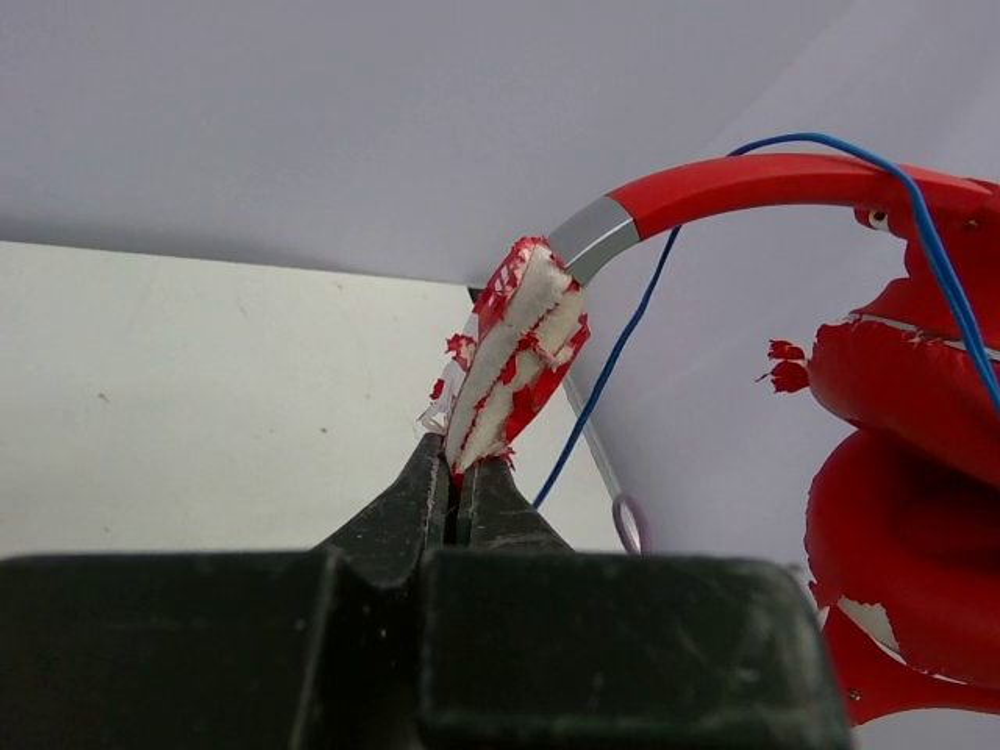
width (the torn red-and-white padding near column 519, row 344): 2.1 centimetres.
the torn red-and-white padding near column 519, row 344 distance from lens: 11.1 centimetres.
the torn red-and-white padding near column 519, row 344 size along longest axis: 4.2 centimetres.
